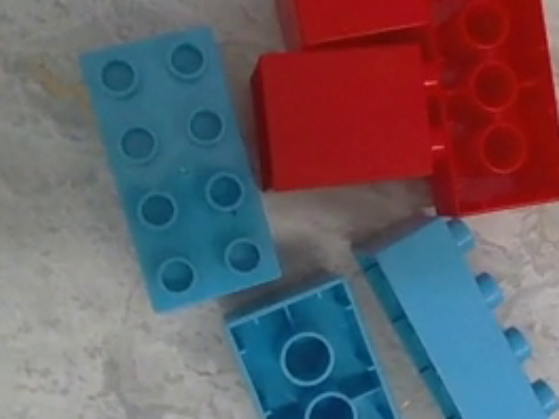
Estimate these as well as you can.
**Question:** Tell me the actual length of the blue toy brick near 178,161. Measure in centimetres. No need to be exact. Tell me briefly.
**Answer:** Maybe 6 centimeters.

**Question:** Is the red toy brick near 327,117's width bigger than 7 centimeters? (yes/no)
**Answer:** no

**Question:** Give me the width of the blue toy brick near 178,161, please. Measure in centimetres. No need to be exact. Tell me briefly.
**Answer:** 3 centimeters wide.

